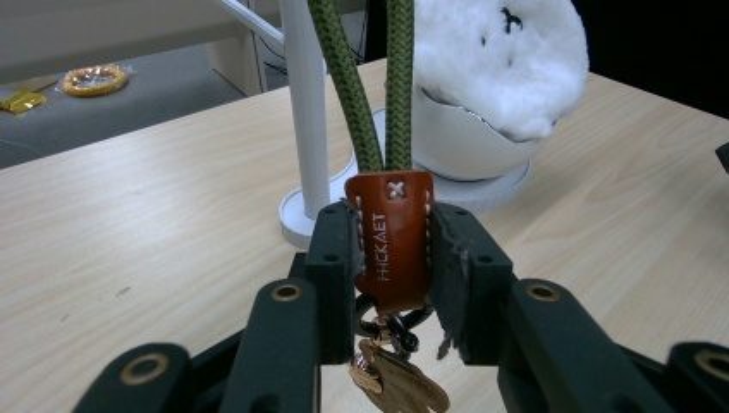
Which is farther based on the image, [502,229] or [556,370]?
[502,229]

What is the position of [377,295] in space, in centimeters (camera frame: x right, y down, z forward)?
(0.3, 2.2, 9.4)

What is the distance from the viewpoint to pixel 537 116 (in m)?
0.259

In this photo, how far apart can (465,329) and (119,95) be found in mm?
2194

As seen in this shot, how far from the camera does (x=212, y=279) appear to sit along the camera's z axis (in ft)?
0.823

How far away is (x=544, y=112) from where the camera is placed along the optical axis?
26.0cm

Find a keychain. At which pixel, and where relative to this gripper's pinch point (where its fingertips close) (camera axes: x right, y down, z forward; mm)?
(392,238), offset (-2, 1, -19)

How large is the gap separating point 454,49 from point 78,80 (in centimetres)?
216.6

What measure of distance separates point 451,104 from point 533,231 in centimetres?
12.4

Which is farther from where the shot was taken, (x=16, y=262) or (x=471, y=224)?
(x=16, y=262)

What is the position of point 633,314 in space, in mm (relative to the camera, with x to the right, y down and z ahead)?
(175, 70, 241)

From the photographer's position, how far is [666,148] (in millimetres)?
386

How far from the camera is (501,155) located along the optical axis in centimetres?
26.6

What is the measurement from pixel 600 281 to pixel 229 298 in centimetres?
25.3

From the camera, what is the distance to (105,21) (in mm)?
1179

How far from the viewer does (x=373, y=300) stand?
9.5 centimetres

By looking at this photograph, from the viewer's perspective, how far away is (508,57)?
26.5 cm

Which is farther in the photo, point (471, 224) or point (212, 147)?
point (212, 147)
